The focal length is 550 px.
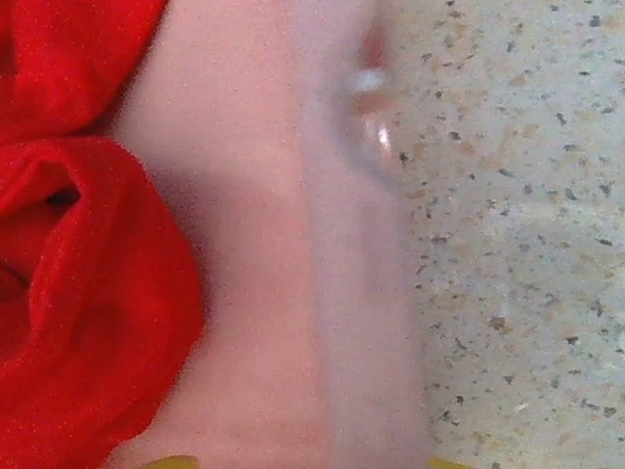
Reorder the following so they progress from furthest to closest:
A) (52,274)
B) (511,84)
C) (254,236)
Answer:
1. (254,236)
2. (511,84)
3. (52,274)

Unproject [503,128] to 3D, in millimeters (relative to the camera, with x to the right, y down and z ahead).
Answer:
(44, -25, 132)

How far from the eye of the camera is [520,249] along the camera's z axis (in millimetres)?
129

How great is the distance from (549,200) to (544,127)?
0.017 metres

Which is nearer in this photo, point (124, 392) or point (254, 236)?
point (124, 392)

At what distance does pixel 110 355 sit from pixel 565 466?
108mm

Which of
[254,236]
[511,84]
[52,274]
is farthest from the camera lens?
[254,236]

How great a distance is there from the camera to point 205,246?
0.159 m

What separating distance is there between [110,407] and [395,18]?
0.118 m

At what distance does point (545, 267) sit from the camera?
127 mm

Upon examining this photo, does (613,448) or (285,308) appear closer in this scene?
(613,448)

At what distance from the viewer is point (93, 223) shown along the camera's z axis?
0.112 meters

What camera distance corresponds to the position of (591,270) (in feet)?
0.405

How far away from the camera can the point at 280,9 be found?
15.5 cm

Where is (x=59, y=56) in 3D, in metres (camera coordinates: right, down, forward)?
(-0.069, -0.049, 0.151)

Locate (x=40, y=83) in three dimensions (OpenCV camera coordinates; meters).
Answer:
(-0.076, -0.042, 0.152)

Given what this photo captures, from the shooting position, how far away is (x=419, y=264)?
0.137 m

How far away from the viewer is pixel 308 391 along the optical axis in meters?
0.144

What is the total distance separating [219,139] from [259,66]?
0.075ft

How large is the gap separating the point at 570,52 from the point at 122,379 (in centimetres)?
12.7

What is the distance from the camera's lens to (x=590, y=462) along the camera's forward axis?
4.74 inches

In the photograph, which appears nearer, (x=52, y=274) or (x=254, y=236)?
(x=52, y=274)

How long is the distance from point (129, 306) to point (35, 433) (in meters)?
0.035
